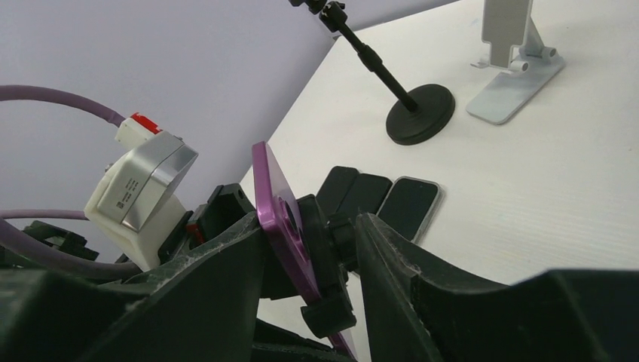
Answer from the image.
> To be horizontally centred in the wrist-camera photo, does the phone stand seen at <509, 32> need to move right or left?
left
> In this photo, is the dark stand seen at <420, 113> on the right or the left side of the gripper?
right
